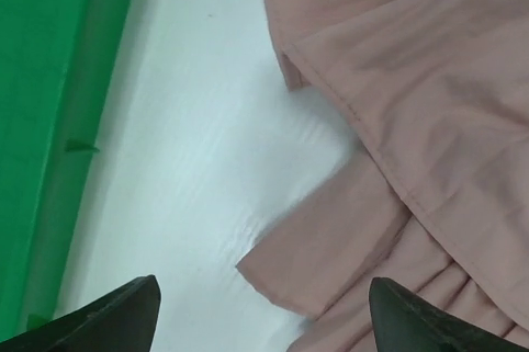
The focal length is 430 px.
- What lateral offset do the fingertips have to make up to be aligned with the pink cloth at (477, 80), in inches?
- 3.8 inches right
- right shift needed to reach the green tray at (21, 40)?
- No
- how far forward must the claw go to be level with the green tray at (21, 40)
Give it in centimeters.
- 15.9 centimeters
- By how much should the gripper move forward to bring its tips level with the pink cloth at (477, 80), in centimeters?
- 9.6 centimeters
